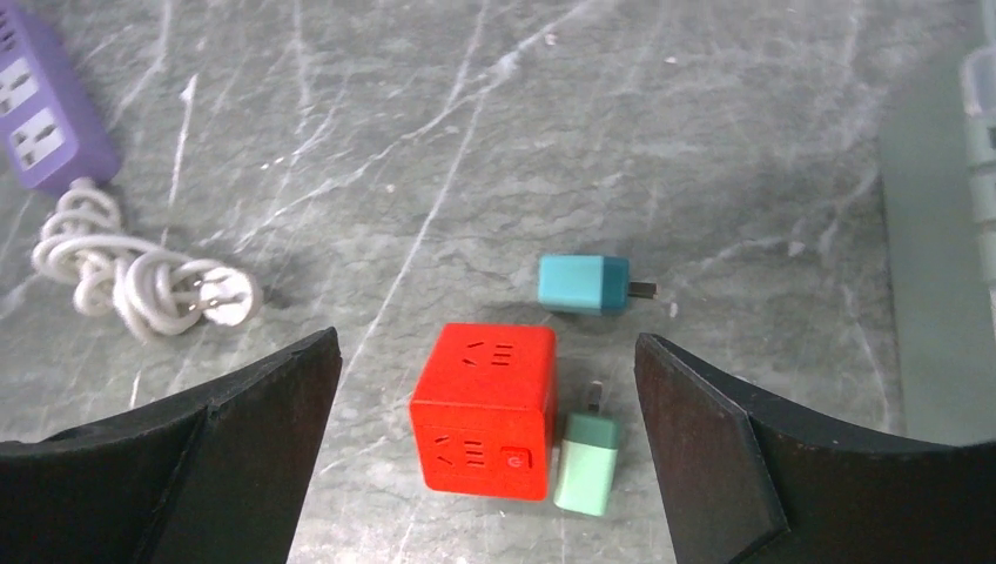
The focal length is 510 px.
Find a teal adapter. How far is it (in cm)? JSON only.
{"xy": [583, 284], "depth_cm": 25.5}
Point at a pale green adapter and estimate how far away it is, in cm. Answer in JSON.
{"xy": [587, 462], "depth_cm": 24.0}
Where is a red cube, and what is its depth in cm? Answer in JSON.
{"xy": [489, 411], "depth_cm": 21.4}
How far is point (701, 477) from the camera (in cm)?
9.8
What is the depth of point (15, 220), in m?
0.372
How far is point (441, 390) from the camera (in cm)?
22.3
